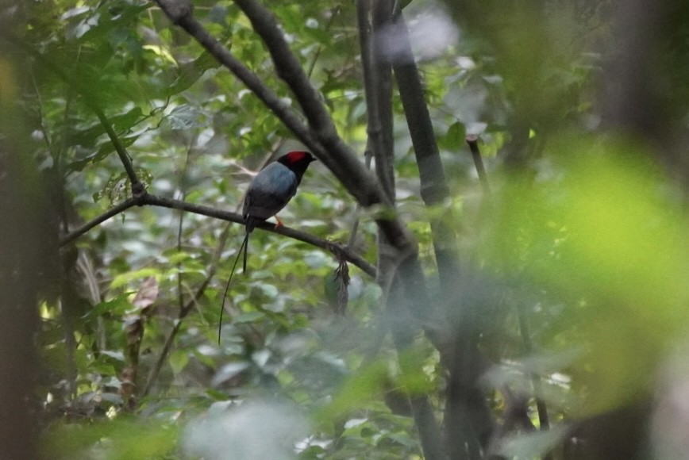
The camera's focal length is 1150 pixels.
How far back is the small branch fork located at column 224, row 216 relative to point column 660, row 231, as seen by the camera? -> 472 millimeters
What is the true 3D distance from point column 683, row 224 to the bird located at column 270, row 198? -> 810 millimeters
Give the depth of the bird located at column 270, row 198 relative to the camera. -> 1409 millimeters
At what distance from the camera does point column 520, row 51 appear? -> 693 millimeters
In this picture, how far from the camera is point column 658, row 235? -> 648 millimeters
